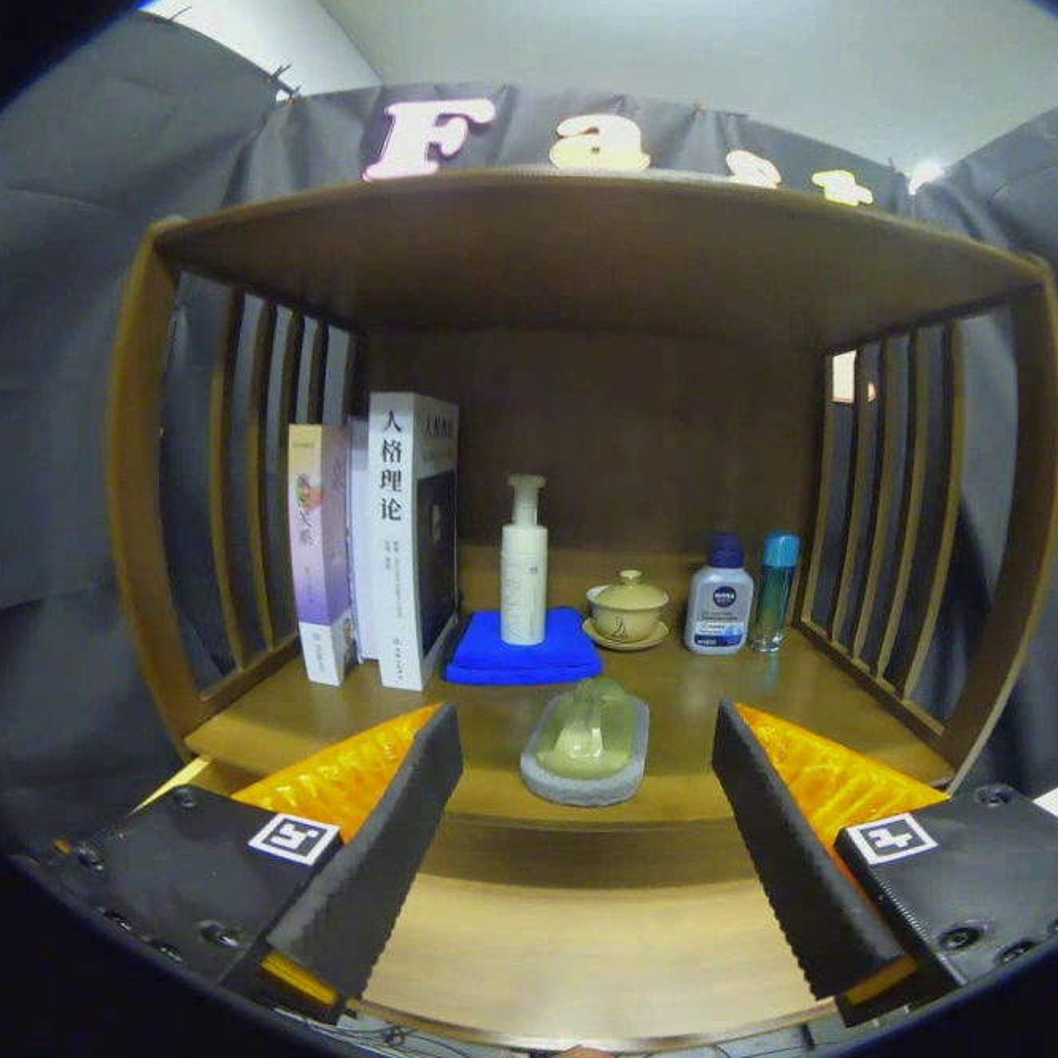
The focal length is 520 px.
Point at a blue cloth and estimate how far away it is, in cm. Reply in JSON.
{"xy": [491, 663], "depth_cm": 41.2}
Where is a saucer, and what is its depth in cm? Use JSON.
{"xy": [625, 647], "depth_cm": 48.5}
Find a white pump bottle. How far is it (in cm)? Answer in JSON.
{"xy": [526, 539], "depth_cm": 46.1}
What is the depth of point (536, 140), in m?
1.00
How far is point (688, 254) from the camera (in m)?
0.29
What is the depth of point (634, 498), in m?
0.56
